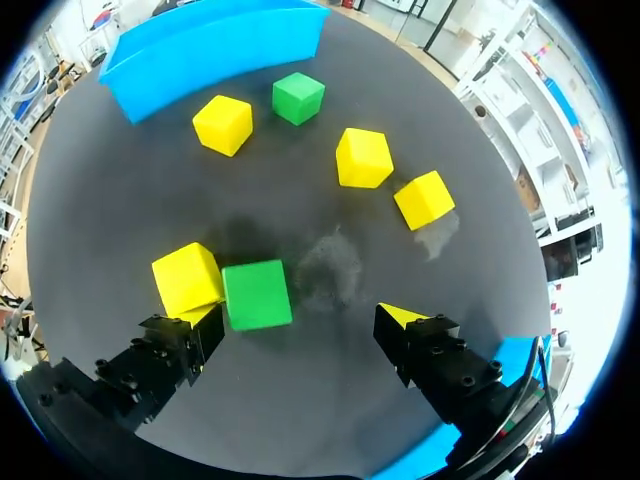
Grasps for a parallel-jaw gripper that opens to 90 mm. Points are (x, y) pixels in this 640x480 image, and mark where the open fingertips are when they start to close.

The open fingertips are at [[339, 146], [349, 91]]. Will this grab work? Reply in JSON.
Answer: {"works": false, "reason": "misses"}

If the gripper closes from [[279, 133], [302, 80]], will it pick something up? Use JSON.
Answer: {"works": true}

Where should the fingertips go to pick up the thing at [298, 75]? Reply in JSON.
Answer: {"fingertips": [[267, 86], [329, 126]]}

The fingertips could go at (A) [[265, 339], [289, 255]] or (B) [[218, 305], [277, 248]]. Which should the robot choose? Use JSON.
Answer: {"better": "A", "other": "blocked"}

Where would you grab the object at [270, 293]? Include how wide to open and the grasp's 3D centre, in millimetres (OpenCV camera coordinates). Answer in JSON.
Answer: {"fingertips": [[237, 353], [285, 232]], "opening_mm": 75, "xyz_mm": [-26, 33, 111]}

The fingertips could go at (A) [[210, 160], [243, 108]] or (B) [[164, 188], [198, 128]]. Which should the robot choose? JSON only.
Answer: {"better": "A", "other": "finger_hits_object"}

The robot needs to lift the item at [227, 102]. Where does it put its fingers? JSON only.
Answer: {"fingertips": [[185, 138], [270, 129]]}

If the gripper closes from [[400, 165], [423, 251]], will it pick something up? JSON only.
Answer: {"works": true}

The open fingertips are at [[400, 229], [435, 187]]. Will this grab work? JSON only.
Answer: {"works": true}

